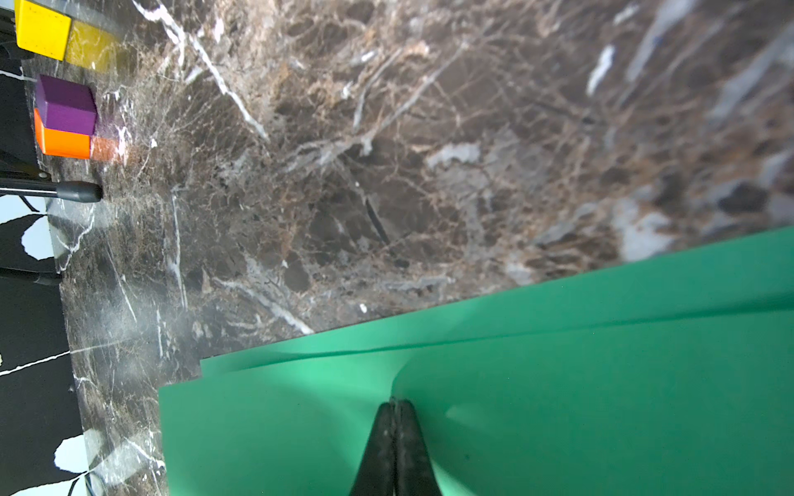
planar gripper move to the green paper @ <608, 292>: 1.9 inches to the right and 2.1 inches up
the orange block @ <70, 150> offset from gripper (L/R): 11.7 inches to the left
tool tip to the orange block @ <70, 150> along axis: 8.0 inches
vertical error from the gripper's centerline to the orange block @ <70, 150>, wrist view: 2.1 inches up
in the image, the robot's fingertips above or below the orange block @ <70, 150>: below
